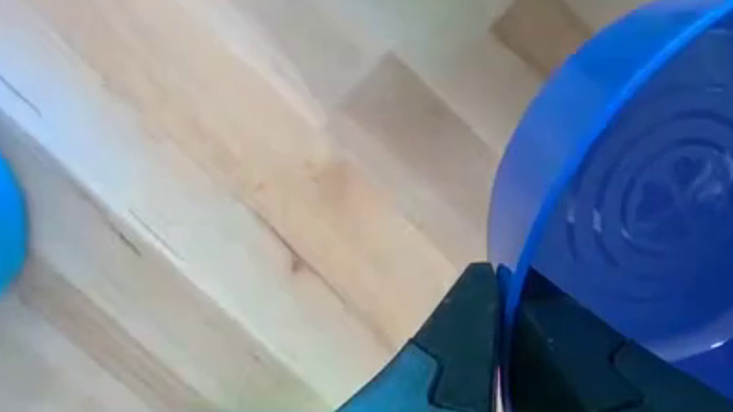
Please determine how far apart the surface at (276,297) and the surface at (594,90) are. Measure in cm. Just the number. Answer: 20.0
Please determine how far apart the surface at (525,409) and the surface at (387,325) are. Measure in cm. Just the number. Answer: 17.3
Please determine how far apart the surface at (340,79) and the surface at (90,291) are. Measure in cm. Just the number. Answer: 15.5
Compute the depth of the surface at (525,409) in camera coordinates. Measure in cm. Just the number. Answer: 8.6
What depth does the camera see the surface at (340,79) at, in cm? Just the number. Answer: 23.0
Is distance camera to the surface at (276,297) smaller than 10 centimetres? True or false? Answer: False.
